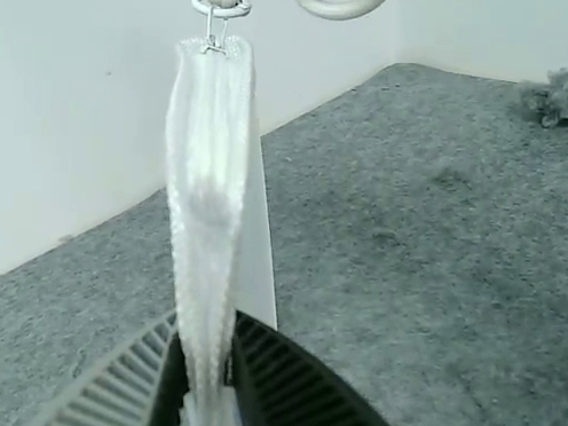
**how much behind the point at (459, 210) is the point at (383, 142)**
83 mm.

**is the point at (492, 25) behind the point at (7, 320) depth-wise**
Yes.

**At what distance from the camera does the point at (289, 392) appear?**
92 mm.

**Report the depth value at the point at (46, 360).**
307 mm.

